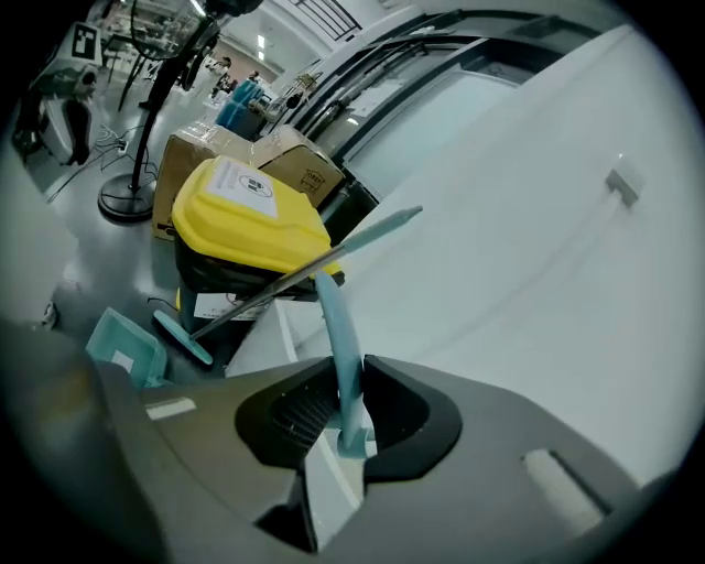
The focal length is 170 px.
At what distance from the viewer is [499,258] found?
224 mm

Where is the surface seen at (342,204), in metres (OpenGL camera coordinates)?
(-0.090, 0.592, -1.260)

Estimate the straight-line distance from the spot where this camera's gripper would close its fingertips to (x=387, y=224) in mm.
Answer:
167

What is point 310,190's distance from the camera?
0.694 metres

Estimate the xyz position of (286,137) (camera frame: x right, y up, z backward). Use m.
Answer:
(-0.306, 0.654, -0.602)

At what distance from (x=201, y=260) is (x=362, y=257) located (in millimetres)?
318

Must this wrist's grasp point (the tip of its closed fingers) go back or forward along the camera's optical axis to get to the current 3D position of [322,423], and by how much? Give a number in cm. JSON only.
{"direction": "back", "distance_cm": 2.4}

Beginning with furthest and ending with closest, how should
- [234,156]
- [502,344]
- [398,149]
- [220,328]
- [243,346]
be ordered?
1. [398,149]
2. [234,156]
3. [220,328]
4. [243,346]
5. [502,344]

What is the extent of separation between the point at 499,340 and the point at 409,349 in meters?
0.158

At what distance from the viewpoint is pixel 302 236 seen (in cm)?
35.4

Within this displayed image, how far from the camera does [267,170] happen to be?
0.542 metres

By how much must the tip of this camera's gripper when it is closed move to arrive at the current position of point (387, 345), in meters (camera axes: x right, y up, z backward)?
(0.076, -0.083, -0.215)

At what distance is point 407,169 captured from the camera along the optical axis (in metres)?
0.752

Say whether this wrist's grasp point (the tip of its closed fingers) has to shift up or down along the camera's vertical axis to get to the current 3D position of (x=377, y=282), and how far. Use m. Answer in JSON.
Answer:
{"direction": "up", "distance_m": 0.044}

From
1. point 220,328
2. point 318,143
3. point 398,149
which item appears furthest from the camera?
point 318,143

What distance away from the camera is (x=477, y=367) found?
0.217 meters

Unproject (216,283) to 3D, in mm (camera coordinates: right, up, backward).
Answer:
(-242, -9, -246)

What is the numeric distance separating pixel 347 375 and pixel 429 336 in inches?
9.27

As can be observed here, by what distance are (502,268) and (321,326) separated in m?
0.394

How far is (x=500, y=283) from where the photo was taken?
0.218 m

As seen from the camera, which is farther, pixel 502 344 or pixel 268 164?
pixel 268 164

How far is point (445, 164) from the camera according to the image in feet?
0.965

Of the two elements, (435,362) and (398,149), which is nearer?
(435,362)

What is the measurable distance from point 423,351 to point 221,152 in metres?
0.898

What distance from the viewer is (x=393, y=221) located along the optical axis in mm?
205

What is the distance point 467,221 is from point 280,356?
392 millimetres

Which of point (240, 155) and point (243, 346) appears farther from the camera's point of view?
point (240, 155)
